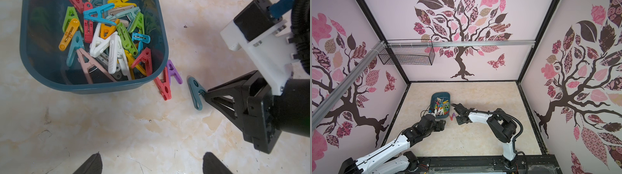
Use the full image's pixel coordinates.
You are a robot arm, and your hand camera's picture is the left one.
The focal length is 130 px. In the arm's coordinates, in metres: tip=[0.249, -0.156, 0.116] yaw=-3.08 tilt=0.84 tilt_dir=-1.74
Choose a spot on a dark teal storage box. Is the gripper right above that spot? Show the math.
Dark teal storage box: pixel (23, 36)
Where the gripper would land: (132, 151)
Gap right in the picture ≈ -0.124 m
Gap up in the picture ≈ 0.108 m
Picture right, in the arm's axes = (cos(yaw), sin(yaw)) = (cos(-3.08), sin(-3.08)) = (-0.998, -0.062)
Picture up, in the arm's axes = (-sin(yaw), cos(yaw)) = (0.062, -0.998)
Move = gap right × picture right + gap up × picture up = -0.124 × (-0.998, -0.062) + 0.108 × (0.062, -0.998) = (0.130, -0.100) m
New position = tip + move = (0.249, -0.156) + (0.130, -0.100) = (0.379, -0.256) m
Distance to move = √(0.130² + (-0.100)²) = 0.164 m
Lined up (within 0.02 m)? 0.164 ≥ 0.02, so no
